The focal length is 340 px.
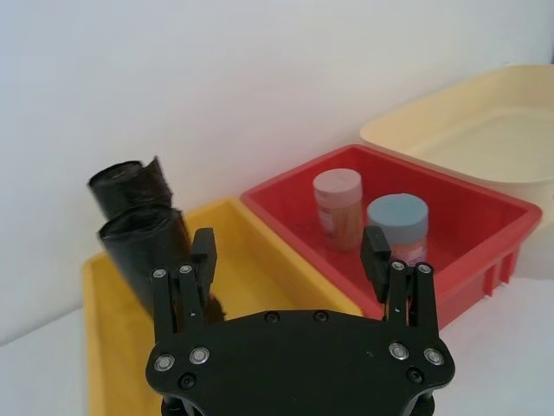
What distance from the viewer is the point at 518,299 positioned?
0.305 meters

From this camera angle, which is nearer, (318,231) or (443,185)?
(443,185)

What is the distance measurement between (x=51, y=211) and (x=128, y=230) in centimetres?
19.8

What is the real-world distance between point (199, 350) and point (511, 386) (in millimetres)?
258

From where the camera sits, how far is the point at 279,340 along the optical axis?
111 millimetres

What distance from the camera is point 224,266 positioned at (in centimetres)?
41.2

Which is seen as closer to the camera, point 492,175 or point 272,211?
point 272,211

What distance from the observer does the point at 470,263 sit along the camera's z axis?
0.255 metres

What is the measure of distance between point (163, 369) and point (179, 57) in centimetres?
34.8

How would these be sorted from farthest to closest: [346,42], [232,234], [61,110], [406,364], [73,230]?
1. [346,42]
2. [232,234]
3. [73,230]
4. [61,110]
5. [406,364]

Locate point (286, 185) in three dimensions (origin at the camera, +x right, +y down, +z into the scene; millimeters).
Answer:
(13, -29, 439)

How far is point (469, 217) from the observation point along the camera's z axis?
33.4 cm

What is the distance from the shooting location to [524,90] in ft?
1.970

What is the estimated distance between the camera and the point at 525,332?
0.280m

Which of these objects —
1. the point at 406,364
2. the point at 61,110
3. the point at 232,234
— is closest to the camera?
the point at 406,364

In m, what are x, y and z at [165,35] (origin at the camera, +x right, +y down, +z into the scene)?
(-0.115, -0.181, 0.355)

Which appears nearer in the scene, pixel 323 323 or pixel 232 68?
pixel 323 323

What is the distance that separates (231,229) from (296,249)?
136mm

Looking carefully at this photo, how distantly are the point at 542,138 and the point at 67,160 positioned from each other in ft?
2.184

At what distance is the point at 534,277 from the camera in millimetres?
321

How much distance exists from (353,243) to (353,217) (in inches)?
1.38

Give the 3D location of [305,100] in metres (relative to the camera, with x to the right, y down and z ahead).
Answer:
(0.041, -0.151, 0.477)

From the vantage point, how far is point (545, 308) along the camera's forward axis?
0.964 ft
